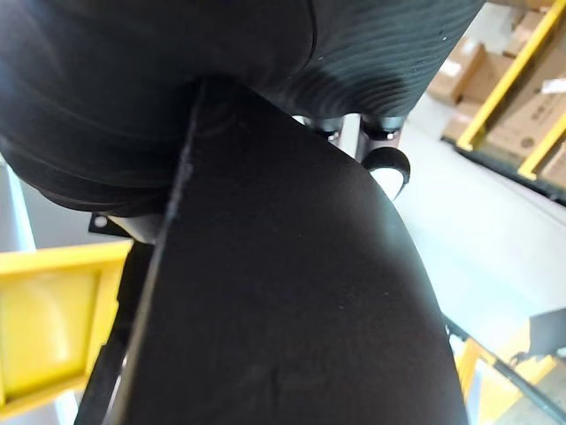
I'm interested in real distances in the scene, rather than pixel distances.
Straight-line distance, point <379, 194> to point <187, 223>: 0.05 m.
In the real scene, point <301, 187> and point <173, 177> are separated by 0.03 m, point to point.
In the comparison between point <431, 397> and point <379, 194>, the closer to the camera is point <431, 397>.
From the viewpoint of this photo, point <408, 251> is 0.06 m away.
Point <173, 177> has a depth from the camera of 0.06 m.
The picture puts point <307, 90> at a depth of 0.07 m.
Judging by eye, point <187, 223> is 0.04 m from the camera.
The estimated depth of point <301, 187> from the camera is 0.05 m.
